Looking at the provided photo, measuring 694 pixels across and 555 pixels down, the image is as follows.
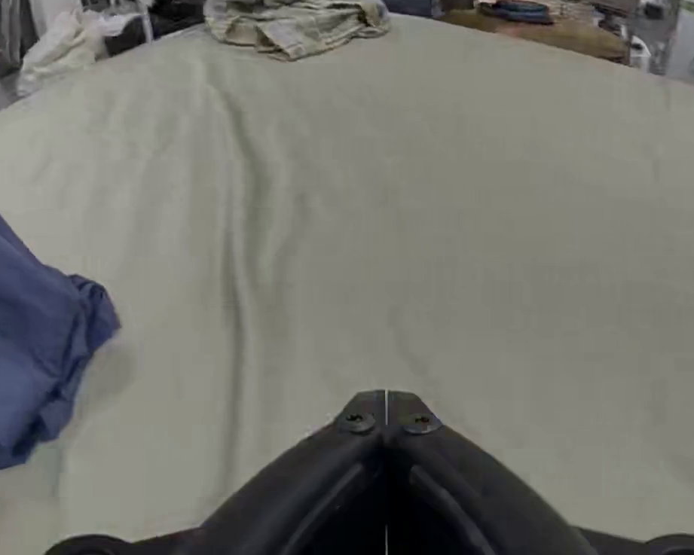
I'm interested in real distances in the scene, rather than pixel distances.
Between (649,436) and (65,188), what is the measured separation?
0.519 m

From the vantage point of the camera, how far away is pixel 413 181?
36.0 cm

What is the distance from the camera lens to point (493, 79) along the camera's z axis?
54.6cm

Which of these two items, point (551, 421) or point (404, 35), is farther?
point (404, 35)

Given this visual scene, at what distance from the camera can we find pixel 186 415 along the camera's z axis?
0.724 feet

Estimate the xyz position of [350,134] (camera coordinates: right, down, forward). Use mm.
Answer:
(3, -146, 421)

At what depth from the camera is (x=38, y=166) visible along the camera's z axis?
0.413m

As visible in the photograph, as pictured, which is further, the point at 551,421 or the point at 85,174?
the point at 85,174

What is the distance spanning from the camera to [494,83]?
0.530m

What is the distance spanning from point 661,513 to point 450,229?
9.37 inches

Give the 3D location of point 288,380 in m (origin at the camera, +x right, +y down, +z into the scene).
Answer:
(-0.033, 0.058, 0.235)

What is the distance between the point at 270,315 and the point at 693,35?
4.163 ft

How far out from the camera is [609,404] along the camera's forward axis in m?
0.205

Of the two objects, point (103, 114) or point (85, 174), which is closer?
point (85, 174)

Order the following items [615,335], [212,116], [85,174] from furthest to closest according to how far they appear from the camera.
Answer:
[212,116] > [85,174] > [615,335]

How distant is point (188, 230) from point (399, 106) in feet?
0.945

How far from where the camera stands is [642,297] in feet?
0.830

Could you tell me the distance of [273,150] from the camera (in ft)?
1.322

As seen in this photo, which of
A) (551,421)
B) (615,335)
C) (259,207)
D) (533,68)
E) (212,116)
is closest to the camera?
(551,421)

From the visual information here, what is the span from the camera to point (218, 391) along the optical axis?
0.231 m

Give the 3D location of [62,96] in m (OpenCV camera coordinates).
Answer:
(-0.480, -0.276, 0.568)

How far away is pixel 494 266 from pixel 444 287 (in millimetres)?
41

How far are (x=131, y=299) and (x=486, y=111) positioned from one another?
42.1cm
